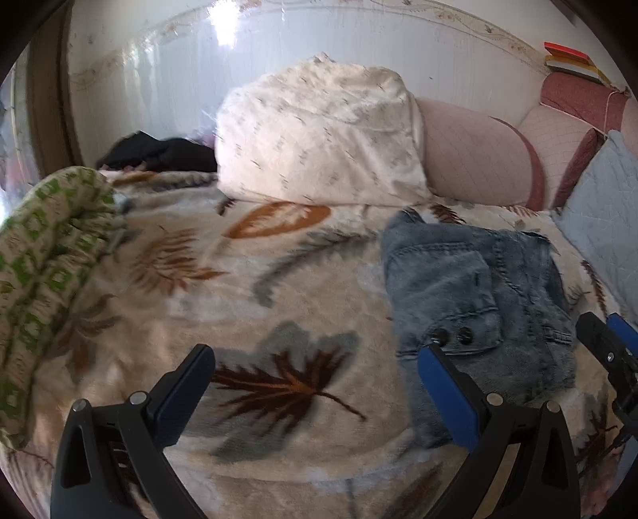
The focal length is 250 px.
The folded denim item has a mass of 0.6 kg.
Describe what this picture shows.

Black gripper jaws reach over a leaf-patterned blanket on which a folded denim garment lies, with a pale bundled cloth, pink cushions and other fabrics around it.

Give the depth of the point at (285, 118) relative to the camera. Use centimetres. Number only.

34.4

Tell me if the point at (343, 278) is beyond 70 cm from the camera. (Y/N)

N.

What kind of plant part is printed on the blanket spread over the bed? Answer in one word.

Leaves

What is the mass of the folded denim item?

The folded denim item has a mass of 0.6 kg.

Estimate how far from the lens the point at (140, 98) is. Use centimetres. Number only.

54.7

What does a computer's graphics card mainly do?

Renders images for display

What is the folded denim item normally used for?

Wearing as clothing

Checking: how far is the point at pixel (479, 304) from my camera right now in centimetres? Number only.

16.4

